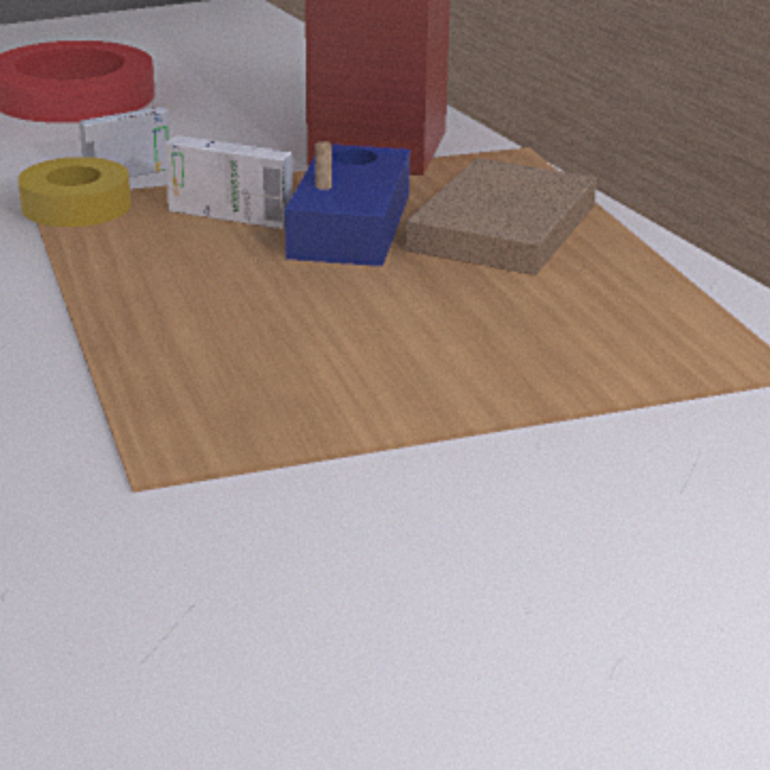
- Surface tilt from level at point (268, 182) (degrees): 90°
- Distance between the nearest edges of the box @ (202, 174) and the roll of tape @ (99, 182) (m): 0.024 m
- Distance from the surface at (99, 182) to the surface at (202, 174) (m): 0.061 m
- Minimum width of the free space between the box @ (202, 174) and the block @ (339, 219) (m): 0.007 m
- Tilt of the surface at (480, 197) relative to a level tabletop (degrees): 0°
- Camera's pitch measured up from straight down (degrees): 61°
